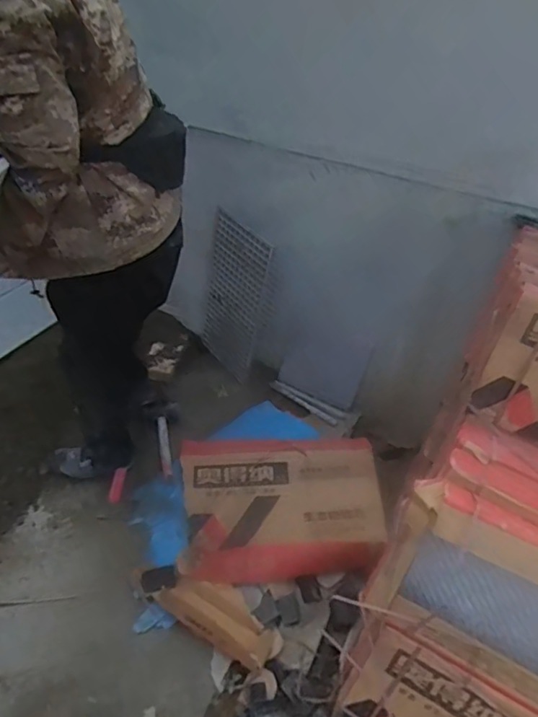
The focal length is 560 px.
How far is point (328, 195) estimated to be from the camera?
64.40 inches

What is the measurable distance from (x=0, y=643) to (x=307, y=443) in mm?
968

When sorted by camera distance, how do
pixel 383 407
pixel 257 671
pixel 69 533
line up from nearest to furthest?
pixel 257 671, pixel 69 533, pixel 383 407

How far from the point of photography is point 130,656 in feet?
4.33

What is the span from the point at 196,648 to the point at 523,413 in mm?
939

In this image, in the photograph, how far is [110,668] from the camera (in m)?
1.29

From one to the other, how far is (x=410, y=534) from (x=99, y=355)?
3.580ft

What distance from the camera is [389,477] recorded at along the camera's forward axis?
1976 mm

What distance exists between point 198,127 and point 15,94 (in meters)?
0.66

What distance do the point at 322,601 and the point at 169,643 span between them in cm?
40.6

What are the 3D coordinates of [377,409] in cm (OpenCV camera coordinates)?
(38.9, 18.2, 199.3)

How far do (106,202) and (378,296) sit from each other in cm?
103.5

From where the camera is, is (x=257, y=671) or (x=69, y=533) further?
(x=69, y=533)

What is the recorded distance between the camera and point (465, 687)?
3.669 ft

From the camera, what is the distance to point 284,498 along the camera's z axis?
164.1cm

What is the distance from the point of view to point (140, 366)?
1.79 m

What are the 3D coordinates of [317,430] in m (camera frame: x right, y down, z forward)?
(0.170, 0.252, 1.936)

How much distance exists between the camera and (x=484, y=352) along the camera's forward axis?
50.45 inches

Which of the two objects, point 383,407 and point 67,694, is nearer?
point 67,694

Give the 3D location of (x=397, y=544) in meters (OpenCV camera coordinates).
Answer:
(0.255, 0.371, 1.107)

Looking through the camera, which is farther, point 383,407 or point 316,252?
point 383,407

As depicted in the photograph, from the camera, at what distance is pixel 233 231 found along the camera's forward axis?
173.0cm

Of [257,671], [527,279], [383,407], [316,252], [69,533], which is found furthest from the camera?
[383,407]
